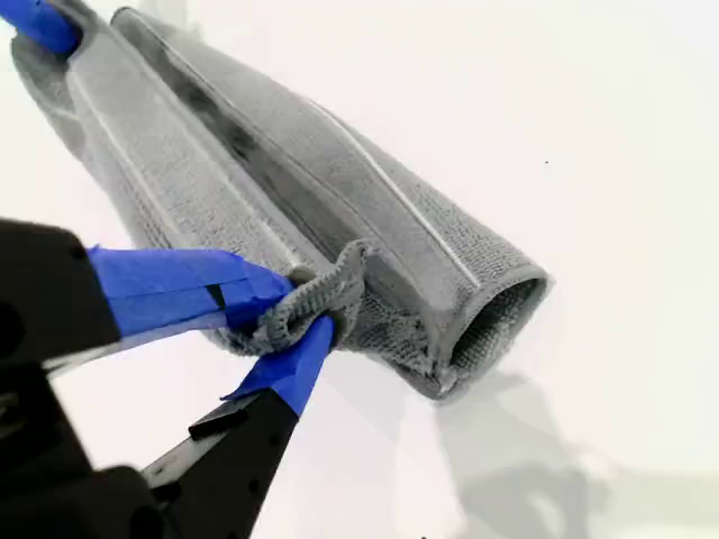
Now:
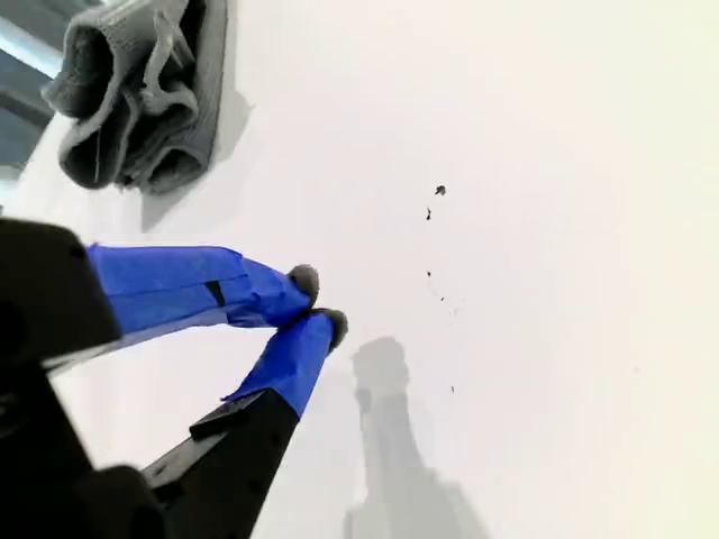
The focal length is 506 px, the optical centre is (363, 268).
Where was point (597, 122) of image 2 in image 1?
out of view
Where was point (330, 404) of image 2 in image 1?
[584, 275]
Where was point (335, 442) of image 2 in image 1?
[598, 310]
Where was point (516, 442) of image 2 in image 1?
out of view
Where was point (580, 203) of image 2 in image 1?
out of view
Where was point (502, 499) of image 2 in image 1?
out of view
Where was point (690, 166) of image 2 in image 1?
out of view
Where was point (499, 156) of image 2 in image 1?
out of view
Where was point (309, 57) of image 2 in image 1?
out of view
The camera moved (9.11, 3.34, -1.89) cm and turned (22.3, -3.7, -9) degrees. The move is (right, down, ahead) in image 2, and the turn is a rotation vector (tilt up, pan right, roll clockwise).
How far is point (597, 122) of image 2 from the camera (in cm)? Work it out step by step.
Same point in image 1: out of view, so can't triangulate
Depth by eye ~ 14.7 cm
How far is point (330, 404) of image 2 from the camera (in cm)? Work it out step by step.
Same point in image 1: (584, 275)
Lens distortion: small
With the camera's turn undone = (584, 275) rotated by (-22.3, 3.7, 9) degrees = (629, 531)
Parallax in x = 629 - 330 = 299 px
Pixels from centre = 629 - 363 = 266 px
Depth = (focal length * move right - pixels from centre * move ahead) / parallax = (506 * 9.11 - 266 * (-1.89)) / 299 = (4609.66 - (-502.74)) / 299 = 5112.4 / 299 = 17.1 cm
